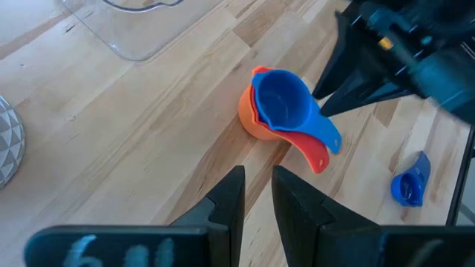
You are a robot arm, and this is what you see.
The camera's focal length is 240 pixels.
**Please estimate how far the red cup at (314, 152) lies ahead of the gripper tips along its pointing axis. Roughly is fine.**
17 cm from the fingertips.

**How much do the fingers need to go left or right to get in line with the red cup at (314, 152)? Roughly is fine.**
Roughly 8 cm to the right.

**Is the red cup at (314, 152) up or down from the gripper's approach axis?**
The gripper should go down.

